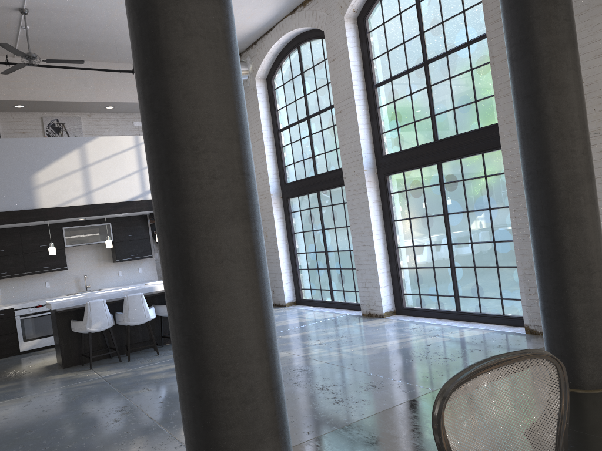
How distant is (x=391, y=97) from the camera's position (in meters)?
7.90

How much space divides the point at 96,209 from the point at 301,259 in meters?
4.07

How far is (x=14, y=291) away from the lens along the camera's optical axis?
981 cm

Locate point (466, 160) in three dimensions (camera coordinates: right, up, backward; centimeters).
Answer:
(218, 96, -687)

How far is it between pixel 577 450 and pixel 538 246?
1648mm

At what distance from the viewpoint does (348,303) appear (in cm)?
933

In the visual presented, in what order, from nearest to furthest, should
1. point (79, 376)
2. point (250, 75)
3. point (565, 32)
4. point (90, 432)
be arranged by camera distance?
point (565, 32)
point (90, 432)
point (79, 376)
point (250, 75)

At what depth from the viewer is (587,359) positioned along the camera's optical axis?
4055 millimetres

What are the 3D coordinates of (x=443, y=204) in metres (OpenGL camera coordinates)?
(1.98, 0.41, -7.24)

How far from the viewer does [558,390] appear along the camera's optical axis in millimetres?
1658

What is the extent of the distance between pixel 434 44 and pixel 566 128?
11.6 feet

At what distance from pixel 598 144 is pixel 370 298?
4191mm

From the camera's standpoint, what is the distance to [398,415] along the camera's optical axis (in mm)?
4079

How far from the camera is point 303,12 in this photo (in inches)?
354

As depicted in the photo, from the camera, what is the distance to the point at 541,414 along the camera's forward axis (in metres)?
1.64

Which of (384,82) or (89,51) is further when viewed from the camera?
(89,51)

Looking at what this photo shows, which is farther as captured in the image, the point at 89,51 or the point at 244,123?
the point at 89,51

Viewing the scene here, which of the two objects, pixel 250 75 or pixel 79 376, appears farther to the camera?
pixel 250 75

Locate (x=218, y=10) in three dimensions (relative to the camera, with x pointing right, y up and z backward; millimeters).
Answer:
(-392, 1060, -2473)

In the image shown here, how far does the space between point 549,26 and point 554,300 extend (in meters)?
2.15

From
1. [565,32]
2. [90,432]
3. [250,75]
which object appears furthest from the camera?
[250,75]

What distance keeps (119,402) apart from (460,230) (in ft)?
15.6

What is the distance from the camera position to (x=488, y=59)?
252 inches
